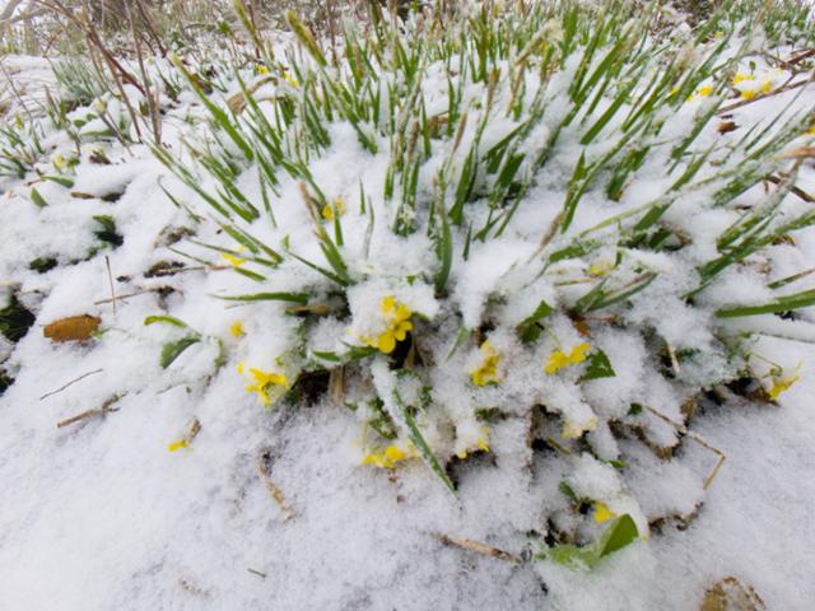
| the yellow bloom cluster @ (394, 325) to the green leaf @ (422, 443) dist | 8.2 centimetres |
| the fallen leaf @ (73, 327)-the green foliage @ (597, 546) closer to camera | the green foliage |
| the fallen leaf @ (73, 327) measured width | 2.6 centimetres |
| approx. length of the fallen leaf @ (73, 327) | 6.1 centimetres |
